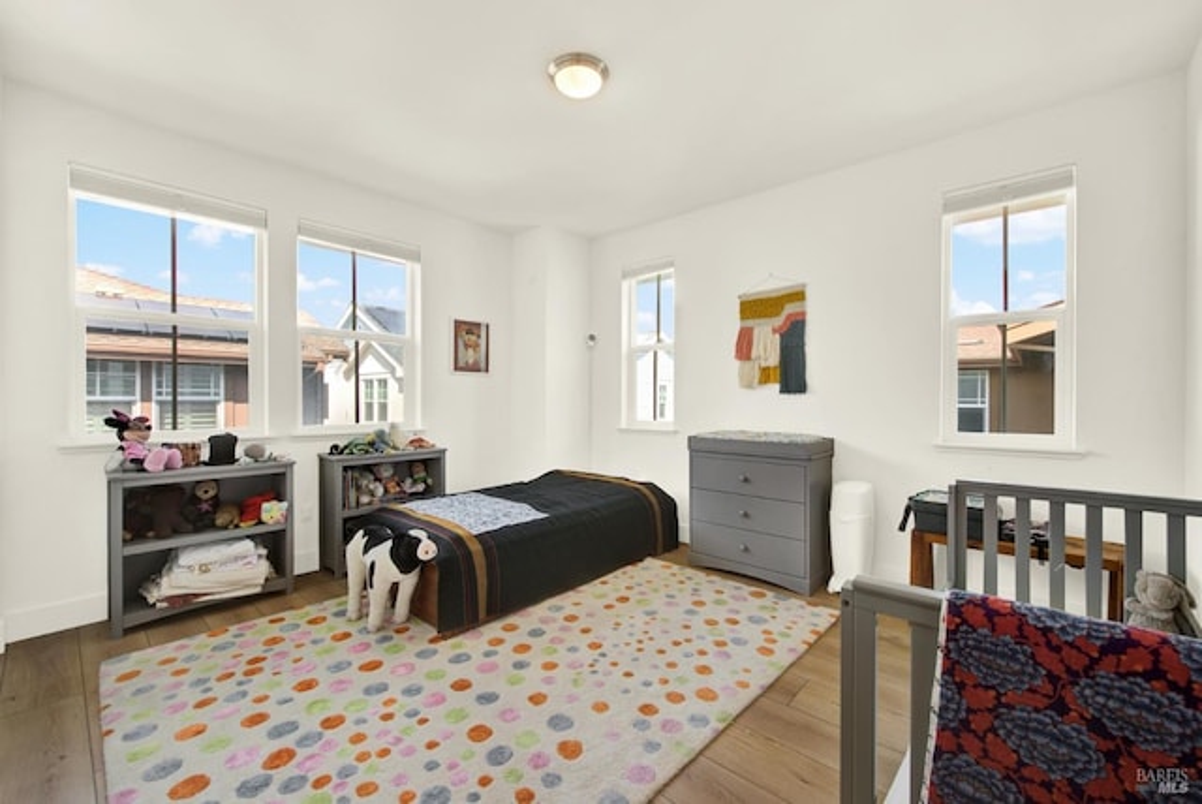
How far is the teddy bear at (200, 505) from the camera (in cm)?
282.4
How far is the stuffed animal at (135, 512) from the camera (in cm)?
262.5
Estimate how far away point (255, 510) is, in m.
2.89
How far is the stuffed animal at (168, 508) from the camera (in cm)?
268.0
